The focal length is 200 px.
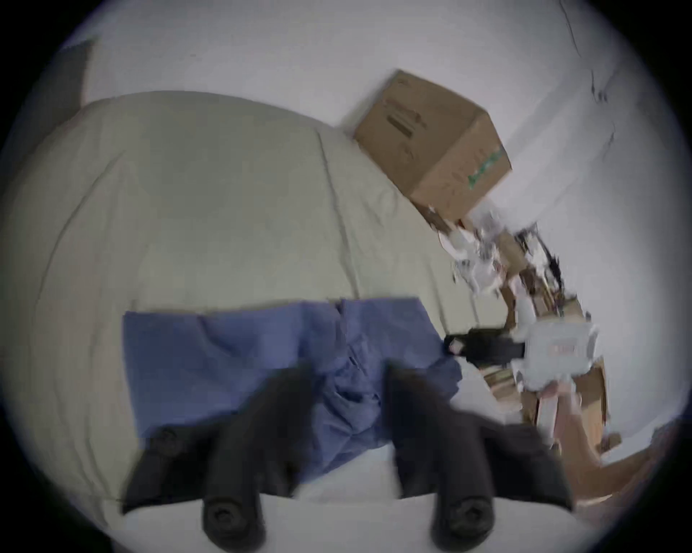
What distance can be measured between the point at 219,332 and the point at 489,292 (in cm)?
97.7

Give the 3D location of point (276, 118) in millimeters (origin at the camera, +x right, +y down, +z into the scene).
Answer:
(-261, -592, 587)

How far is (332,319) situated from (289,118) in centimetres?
85.2

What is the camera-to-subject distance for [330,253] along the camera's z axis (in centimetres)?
33.0

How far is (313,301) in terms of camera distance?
254 mm

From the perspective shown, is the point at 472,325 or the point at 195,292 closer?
the point at 195,292

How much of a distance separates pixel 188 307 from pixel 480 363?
369 millimetres

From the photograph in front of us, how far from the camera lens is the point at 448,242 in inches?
30.06

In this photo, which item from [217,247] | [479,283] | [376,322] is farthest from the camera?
[479,283]

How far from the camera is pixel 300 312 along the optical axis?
0.760 feet

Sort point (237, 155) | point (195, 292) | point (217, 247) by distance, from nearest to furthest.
point (195, 292) < point (217, 247) < point (237, 155)

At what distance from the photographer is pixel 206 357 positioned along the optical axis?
0.485 feet

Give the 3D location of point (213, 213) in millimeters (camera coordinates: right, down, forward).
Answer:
(-190, -92, 244)

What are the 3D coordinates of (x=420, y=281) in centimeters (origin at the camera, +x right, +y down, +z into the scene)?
(16.9, 0.9, 44.7)

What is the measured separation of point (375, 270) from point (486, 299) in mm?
607

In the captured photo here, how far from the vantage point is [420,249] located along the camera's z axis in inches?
21.52

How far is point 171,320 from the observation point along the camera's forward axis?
145mm

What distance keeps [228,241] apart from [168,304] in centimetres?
11.3

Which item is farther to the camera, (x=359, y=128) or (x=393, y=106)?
(x=359, y=128)

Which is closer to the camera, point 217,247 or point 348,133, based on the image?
point 217,247

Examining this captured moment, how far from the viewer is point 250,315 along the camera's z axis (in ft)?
0.647

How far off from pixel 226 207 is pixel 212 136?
0.894ft

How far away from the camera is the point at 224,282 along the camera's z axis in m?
0.207
